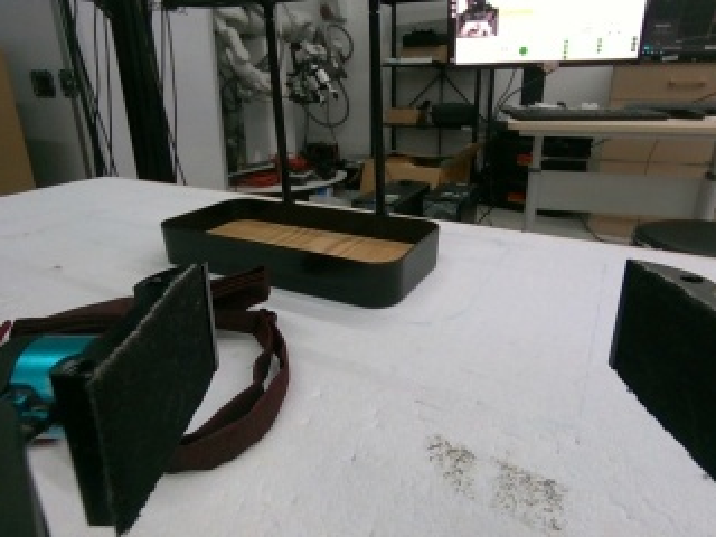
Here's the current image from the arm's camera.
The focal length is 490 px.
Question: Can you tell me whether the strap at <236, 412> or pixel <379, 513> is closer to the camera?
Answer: pixel <379, 513>

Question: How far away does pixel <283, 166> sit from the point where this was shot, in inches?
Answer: about 16.3 inches

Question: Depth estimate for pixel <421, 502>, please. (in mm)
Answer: about 164 millimetres

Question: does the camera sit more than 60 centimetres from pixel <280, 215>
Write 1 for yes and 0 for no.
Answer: 0

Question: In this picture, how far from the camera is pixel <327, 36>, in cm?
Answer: about 322.9 centimetres

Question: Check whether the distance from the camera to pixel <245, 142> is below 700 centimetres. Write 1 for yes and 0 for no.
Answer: 1

